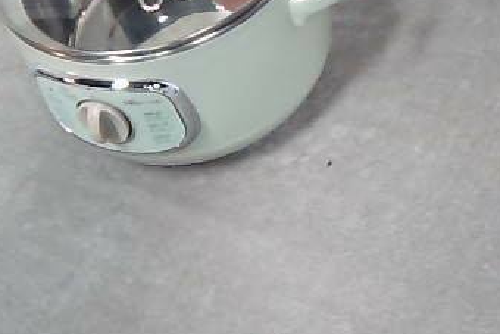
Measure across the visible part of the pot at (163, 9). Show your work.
Actual span ≈ 22.9 cm
Opposite edges: (5, 25), (330, 25)
Apparent span = 330 - 5 = 325 px
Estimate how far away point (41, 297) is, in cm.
50.2
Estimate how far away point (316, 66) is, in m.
0.52
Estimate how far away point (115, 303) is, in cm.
49.1
